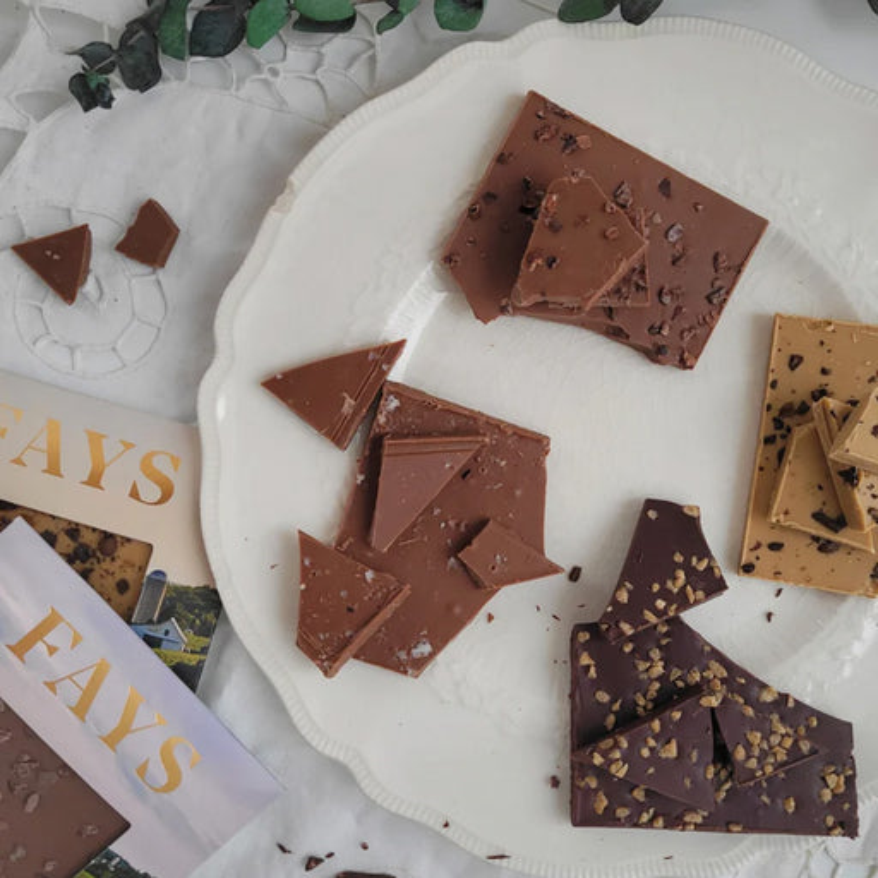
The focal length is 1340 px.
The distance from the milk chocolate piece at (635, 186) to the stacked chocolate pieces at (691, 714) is 6.1 inches.
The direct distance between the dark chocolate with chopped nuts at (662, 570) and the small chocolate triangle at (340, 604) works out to 3.8 inches.
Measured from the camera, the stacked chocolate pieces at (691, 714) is 15.6 inches away.
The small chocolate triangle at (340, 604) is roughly 1.2 inches across.
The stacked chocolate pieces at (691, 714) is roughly 3.5 inches across.
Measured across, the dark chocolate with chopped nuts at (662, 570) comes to 1.1 inches.
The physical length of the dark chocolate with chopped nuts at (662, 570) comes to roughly 1.8 inches.
